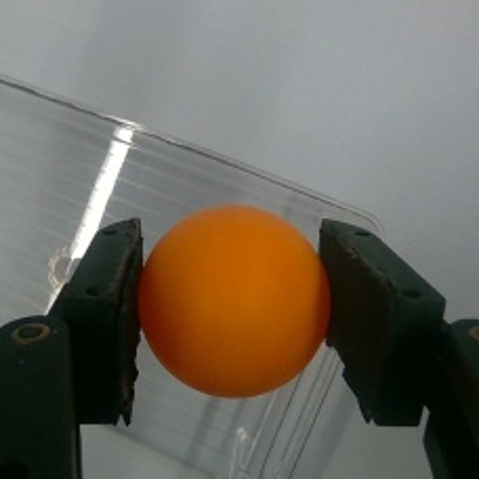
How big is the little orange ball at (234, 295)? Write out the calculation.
True size ≈ 3.3 cm
Endpoints: (234, 206), (234, 396)
Apparent size = 396 - 206 = 190 px
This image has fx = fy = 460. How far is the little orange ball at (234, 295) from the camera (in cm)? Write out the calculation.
Depth = focal length × true size / apparent size = 460 × 3.3 / 190 = 8.0 cm
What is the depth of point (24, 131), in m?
0.253
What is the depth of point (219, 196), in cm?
23.4
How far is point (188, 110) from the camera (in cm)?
23.7
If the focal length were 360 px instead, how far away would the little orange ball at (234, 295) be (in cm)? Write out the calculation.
Depth = focal length × true size / apparent size = 360 × 3.3 / 190 = 6.3 cm
